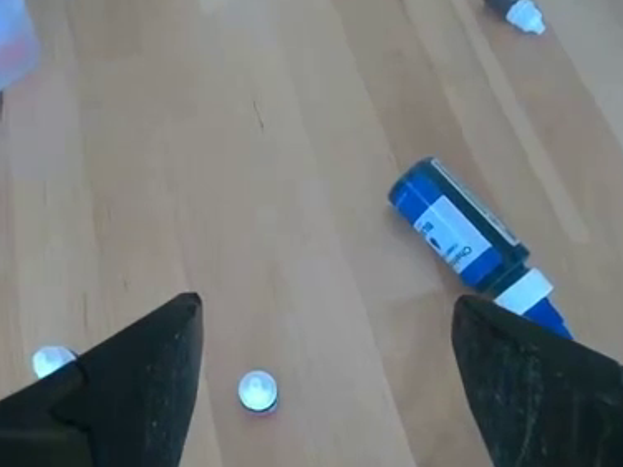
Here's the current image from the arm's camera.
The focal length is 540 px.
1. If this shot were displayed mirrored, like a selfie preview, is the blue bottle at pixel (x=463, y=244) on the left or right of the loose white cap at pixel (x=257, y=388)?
Left.
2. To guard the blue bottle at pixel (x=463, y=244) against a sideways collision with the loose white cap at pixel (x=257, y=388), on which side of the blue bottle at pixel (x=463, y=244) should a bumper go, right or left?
Left.
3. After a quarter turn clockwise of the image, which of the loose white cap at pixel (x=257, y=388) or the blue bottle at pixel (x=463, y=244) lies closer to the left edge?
The loose white cap.
